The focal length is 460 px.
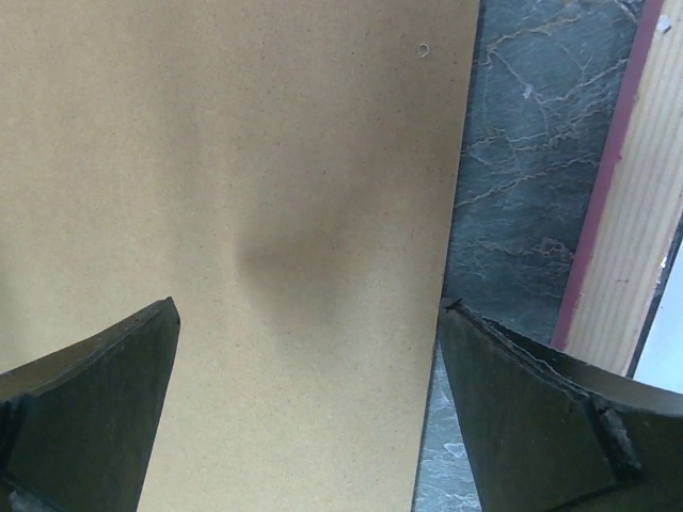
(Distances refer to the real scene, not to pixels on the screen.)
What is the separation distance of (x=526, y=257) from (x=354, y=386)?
0.08 m

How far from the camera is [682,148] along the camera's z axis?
4.77 inches

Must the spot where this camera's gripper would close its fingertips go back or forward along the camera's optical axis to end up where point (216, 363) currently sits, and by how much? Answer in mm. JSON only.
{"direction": "forward", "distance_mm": 45}

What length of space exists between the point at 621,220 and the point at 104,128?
0.19 metres

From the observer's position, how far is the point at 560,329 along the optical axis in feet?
0.47

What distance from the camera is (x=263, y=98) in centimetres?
15.7

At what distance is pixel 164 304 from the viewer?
0.13 meters

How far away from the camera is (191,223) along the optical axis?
0.590 feet

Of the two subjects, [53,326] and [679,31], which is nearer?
[679,31]

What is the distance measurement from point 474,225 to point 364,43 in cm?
6.5

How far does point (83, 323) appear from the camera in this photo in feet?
0.71

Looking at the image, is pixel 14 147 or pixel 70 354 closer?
pixel 70 354

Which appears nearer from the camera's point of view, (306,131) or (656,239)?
(656,239)

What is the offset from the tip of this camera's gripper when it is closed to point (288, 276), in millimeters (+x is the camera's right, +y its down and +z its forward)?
(-8, -10, 22)

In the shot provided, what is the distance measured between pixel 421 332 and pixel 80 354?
0.347 feet

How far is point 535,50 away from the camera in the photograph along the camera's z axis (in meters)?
0.13

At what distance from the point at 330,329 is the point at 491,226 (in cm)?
6.7

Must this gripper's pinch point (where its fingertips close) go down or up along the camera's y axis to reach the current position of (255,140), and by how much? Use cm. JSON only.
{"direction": "up", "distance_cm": 5.8}

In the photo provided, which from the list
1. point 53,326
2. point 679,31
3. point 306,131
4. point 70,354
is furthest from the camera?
point 53,326

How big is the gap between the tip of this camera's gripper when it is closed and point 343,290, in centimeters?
2.1

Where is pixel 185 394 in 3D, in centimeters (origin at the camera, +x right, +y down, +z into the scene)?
(-7.1, 6.3, 20.5)

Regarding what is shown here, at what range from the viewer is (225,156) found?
0.17 m

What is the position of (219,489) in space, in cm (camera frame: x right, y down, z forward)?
(-5.8, 11.1, 21.4)

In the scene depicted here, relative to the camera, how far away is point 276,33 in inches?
5.88

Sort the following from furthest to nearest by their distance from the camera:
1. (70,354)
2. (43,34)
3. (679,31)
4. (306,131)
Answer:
1. (43,34)
2. (306,131)
3. (679,31)
4. (70,354)

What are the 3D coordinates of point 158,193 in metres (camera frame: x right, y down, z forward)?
(-0.074, -0.025, 0.181)

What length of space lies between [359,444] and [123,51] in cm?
17.6
